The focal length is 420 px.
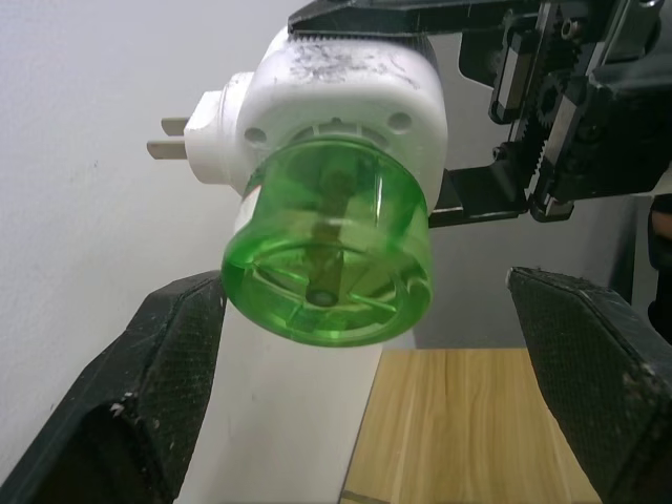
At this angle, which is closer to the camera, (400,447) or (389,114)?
(389,114)

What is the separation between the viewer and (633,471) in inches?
2.44

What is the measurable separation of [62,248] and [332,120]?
0.167 meters

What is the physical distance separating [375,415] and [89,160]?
1.402 ft

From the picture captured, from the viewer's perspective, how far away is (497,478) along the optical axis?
0.394 metres

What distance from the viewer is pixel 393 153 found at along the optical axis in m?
0.095

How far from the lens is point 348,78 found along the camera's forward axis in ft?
0.296

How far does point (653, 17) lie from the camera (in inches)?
3.67

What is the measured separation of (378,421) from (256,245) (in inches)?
18.66

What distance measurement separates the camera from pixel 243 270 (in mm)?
86

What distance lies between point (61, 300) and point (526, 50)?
8.40 inches

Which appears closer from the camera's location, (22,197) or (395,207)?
(395,207)

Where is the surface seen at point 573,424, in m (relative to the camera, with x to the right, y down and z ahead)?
(0.044, 0.032, 0.075)

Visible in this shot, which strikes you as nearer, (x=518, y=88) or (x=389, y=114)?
(x=389, y=114)

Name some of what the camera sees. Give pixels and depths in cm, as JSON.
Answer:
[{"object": "heater", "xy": [347, 95], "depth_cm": 9.0}]

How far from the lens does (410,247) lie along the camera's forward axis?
0.081 m

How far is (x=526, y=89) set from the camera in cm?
12.5

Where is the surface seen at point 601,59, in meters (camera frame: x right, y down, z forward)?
(0.068, -0.049, 0.105)
